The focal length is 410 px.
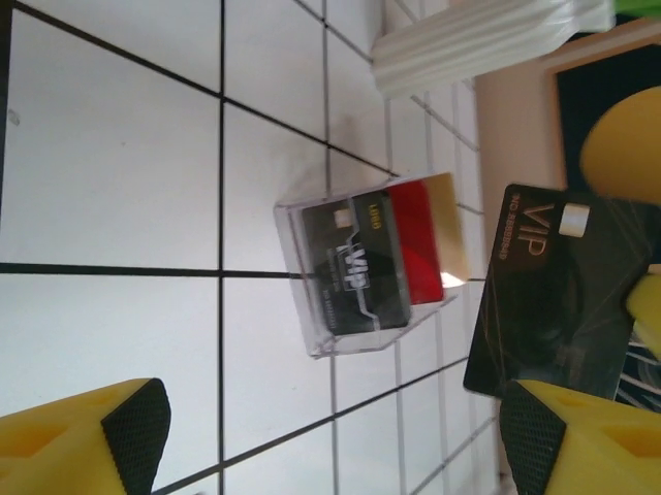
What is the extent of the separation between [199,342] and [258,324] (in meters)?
0.041

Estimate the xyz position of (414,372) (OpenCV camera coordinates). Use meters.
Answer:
(0.084, 0.120, 0.397)

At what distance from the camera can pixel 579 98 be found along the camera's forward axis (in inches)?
24.20

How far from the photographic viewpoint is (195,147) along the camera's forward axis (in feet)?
0.701

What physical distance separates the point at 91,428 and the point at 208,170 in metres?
0.170

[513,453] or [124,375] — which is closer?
[513,453]

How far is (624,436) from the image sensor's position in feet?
0.226

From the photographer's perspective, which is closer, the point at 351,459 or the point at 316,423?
the point at 316,423

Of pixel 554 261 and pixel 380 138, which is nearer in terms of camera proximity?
pixel 554 261

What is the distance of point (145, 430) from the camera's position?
8.4cm

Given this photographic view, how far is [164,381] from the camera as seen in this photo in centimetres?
18.9

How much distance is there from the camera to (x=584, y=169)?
23.75 inches

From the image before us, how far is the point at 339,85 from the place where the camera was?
12.98 inches

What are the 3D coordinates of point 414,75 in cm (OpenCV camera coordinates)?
(7.7, -15.5, 36.2)

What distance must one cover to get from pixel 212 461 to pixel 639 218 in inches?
8.59

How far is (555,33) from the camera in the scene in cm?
30.2

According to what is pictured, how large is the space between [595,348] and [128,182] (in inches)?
8.03
